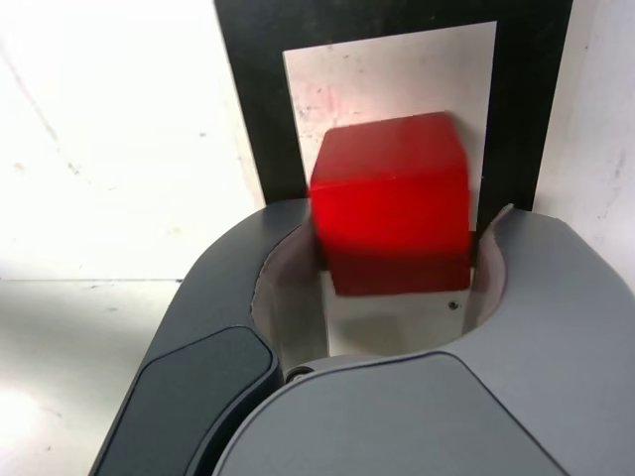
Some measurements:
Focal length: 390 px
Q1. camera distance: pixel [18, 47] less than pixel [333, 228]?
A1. No

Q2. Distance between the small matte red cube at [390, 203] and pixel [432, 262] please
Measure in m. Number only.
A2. 0.021

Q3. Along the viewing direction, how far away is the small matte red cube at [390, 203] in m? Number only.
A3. 0.096

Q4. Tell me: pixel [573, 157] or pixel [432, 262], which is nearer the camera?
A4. pixel [432, 262]

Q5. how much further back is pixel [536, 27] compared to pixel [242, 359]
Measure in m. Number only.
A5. 0.035

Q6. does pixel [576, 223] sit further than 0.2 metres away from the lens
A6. No

